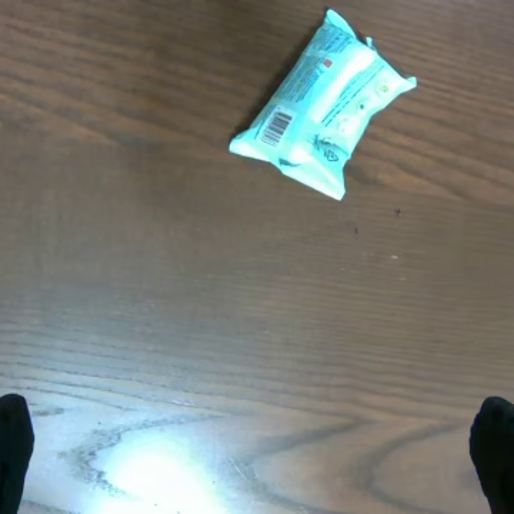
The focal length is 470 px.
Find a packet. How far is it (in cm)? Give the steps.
Pixel: (341, 84)
Opposite edges: (284, 173), (375, 50)
Span in the image = √((375 − 284)² + (173 − 50)²) = 153 px
Real span ≈ 10.6 cm
Distance = focal length × real span ÷ span in the image = 470 × 10.6 ÷ 153 = 32.6 cm
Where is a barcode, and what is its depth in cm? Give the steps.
Pixel: (276, 129)
Opposite edges: (268, 143), (284, 112)
Span in the image = √((284 − 268)² + (143 − 112)²) = 35 px
Real span ≈ 2.2 cm
Distance = focal length × real span ÷ span in the image = 470 × 2.2 ÷ 35 = 29.5 cm
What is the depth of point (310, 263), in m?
0.348
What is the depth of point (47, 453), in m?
0.308
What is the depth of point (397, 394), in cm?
36.2
